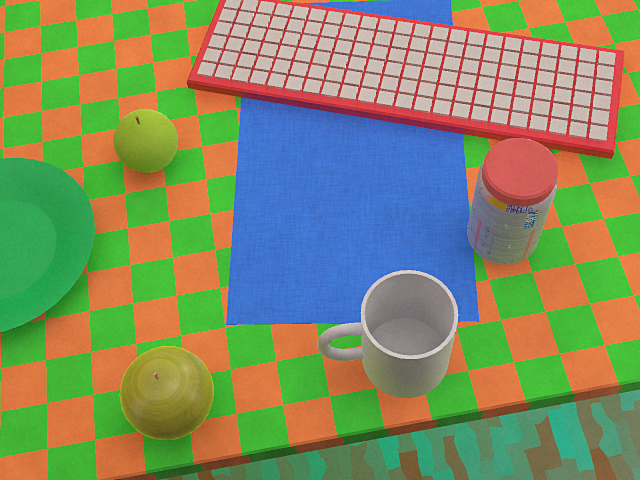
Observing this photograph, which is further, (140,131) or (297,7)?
(297,7)

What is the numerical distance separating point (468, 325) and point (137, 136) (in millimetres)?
352

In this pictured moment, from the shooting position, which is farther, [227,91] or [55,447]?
[227,91]

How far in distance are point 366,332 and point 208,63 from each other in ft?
1.246

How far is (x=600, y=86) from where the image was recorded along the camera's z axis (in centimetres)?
84.8

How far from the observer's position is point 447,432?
1.376m

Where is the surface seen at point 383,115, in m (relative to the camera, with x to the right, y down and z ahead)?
(0.064, -0.125, 0.852)

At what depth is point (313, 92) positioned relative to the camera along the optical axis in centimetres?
86.3

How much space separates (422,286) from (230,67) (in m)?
0.341

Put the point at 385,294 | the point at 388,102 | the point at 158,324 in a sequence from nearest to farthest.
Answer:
the point at 385,294
the point at 158,324
the point at 388,102

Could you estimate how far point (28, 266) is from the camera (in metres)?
0.798

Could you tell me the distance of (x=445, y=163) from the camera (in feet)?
2.732

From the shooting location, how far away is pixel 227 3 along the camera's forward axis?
3.047 ft

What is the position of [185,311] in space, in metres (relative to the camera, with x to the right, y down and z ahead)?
(-0.122, 0.065, 0.771)

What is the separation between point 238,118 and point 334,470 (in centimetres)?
69.7

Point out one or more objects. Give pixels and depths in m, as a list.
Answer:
- mug (402, 328): 0.747 m
- keyboard (414, 73): 0.868 m

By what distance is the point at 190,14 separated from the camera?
0.947 meters

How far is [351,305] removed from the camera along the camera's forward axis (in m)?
0.765
